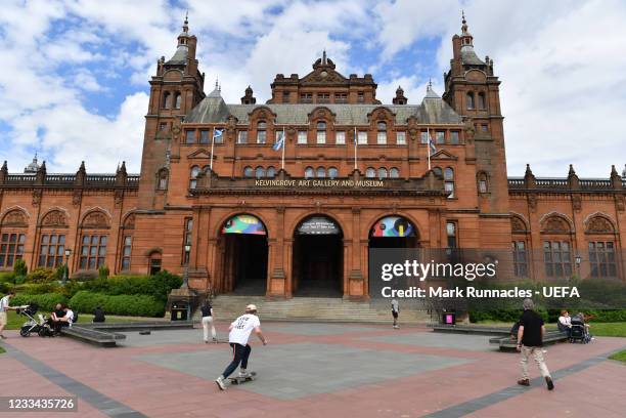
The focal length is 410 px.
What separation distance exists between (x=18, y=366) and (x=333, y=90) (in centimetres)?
5139

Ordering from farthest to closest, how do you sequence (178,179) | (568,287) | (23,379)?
(178,179) > (568,287) > (23,379)

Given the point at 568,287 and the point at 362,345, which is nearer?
the point at 362,345

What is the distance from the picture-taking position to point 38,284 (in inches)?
1583

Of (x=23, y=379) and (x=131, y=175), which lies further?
(x=131, y=175)

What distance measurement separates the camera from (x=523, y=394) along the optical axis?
9219 millimetres

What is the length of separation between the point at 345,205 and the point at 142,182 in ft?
86.6

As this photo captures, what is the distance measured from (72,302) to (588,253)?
57.4 metres

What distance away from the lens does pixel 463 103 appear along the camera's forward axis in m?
51.2

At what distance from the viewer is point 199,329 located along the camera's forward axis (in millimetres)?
24422

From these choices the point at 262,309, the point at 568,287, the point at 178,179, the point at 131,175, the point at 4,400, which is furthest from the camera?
the point at 131,175

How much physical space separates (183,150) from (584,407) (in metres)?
45.5

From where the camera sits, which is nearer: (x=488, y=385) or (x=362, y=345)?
(x=488, y=385)

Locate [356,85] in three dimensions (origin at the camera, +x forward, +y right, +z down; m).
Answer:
(56.72, 5.95, -16.88)

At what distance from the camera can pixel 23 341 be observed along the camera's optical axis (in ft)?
56.1

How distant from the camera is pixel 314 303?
3459 cm

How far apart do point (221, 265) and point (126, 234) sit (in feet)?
77.3

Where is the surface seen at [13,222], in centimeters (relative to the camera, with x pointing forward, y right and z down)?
(5600, -4046, 187)

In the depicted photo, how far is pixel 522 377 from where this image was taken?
10.6 meters

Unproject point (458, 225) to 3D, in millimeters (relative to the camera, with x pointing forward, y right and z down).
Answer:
(44719, 15742, 1823)

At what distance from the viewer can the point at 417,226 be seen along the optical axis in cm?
3716

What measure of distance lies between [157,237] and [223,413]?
43.7 metres

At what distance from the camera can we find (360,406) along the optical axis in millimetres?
8117
